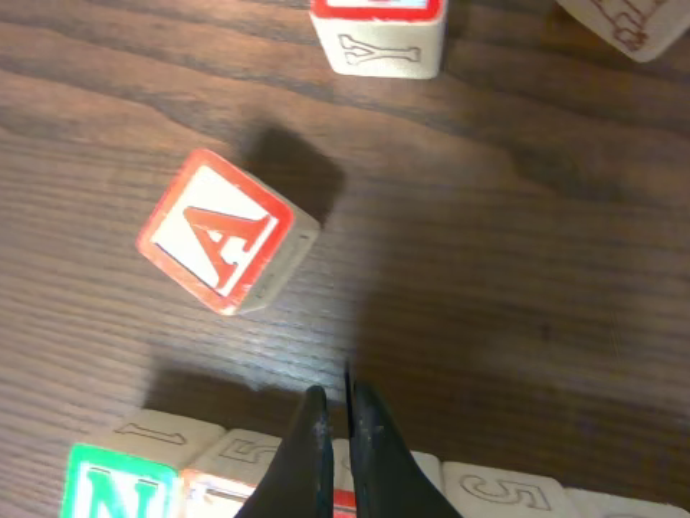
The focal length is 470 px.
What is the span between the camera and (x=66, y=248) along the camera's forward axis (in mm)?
148

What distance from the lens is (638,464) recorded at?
12.0 centimetres

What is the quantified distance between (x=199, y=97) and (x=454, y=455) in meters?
0.129

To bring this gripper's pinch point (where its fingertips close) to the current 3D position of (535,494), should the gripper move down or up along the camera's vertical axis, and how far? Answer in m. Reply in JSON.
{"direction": "down", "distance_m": 0.021}

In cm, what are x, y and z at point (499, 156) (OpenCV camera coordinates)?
(4.2, -2.8, 12.8)

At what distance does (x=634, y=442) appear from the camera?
0.121 m

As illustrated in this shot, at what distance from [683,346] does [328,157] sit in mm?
105

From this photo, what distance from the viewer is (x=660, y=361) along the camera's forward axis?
12.0cm

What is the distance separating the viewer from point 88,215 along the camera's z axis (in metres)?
0.147

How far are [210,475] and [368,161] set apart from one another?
9.1 centimetres

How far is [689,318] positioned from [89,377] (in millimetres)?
171

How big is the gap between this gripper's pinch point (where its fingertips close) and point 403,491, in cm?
3.8

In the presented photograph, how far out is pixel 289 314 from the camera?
13.6 centimetres

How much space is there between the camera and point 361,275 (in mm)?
133

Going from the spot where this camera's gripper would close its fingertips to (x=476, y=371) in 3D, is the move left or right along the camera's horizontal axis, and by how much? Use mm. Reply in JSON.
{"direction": "right", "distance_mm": 39}

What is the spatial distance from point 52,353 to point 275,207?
0.099 meters

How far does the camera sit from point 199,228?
10.9cm

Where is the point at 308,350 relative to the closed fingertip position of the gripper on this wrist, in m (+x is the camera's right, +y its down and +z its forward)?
(-0.007, -0.008, 0.040)

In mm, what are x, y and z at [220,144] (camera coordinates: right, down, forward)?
(-38, -35, 141)

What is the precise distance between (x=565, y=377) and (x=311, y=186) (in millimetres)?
86

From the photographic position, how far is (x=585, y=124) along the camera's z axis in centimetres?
12.5

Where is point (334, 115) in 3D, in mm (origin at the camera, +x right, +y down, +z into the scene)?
(-3, -42, 136)

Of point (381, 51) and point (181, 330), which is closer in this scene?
point (381, 51)

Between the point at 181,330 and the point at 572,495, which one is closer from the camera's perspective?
the point at 572,495
